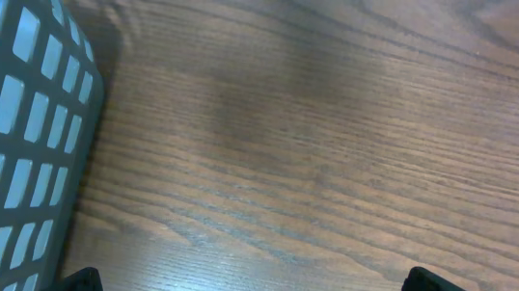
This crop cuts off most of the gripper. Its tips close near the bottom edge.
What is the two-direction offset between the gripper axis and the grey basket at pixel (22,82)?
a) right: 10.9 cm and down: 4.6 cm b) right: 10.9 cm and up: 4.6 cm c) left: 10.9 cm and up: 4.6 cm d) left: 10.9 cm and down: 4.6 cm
c) left: 10.9 cm and up: 4.6 cm
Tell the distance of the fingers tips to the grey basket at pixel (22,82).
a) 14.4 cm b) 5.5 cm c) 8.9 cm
a) 14.4 cm
